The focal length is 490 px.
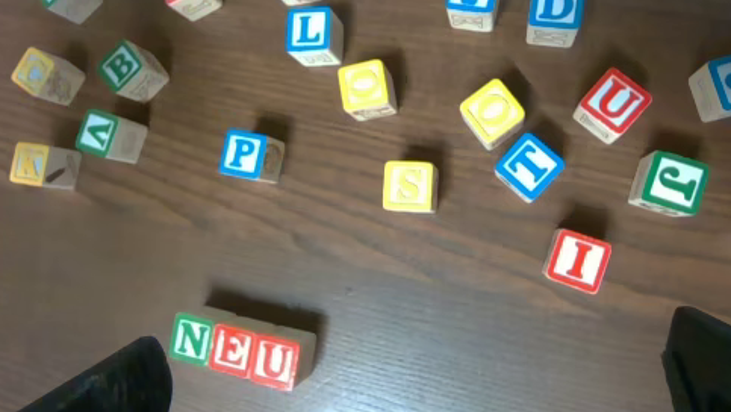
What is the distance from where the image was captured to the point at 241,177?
33.5 centimetres

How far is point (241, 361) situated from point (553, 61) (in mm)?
280

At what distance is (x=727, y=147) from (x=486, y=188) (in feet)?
0.480

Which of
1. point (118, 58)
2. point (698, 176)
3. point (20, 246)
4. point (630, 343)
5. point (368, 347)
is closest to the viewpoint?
point (698, 176)

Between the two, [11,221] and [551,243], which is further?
[11,221]

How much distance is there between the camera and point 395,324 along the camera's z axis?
32.9cm

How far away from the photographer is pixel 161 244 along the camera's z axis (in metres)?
0.381

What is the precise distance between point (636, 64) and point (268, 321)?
0.983 ft

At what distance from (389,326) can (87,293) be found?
0.789ft

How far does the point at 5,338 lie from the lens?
1.360 ft

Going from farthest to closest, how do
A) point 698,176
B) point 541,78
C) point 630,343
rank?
point 541,78
point 630,343
point 698,176

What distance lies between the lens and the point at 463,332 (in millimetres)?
316

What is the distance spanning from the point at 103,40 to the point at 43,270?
0.190 metres

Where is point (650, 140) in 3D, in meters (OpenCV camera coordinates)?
(0.178, -0.041, 0.291)

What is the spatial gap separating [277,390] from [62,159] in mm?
239

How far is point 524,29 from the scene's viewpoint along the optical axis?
12.41 inches

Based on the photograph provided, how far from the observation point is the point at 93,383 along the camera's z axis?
80 millimetres

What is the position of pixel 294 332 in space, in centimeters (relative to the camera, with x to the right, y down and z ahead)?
(-4.7, 8.5, 33.9)

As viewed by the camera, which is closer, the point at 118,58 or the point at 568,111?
the point at 568,111

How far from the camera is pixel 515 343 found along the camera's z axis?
307mm

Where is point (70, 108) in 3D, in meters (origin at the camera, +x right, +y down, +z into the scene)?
(-0.238, -0.080, 0.411)

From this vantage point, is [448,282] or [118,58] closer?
[448,282]

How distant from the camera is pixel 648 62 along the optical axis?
0.293m
